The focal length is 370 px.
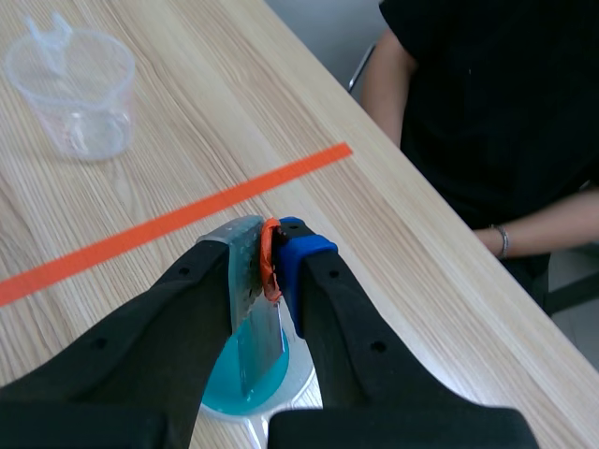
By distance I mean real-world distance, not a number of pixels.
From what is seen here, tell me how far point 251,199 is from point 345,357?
0.323 metres

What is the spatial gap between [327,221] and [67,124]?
24.9 cm

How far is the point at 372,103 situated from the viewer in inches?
25.05

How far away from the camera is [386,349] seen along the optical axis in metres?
0.066

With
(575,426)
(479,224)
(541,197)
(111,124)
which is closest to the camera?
(111,124)

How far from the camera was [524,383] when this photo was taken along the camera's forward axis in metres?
0.352

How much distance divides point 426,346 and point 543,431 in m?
0.130

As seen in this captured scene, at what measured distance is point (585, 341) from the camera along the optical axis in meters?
1.223

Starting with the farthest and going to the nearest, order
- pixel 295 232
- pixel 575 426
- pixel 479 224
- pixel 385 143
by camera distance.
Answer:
pixel 479 224 → pixel 385 143 → pixel 575 426 → pixel 295 232

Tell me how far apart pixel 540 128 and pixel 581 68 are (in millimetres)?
85

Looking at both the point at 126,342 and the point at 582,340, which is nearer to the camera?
the point at 126,342

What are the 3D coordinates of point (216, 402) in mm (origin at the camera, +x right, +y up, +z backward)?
(-63, -129, -259)

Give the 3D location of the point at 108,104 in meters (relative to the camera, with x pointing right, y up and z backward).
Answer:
(-0.155, 0.093, -0.286)

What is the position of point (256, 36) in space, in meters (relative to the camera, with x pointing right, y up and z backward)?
(-0.068, 0.263, -0.514)

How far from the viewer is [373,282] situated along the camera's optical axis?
36.7 centimetres

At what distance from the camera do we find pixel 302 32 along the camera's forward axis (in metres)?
0.858

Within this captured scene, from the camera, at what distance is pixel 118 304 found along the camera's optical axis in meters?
0.297

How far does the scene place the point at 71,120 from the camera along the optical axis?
0.292 m

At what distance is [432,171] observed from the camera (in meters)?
0.614

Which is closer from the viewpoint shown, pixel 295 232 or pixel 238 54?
pixel 295 232

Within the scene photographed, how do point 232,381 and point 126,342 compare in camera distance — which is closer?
point 126,342

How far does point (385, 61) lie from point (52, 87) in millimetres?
504

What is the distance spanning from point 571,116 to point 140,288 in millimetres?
574
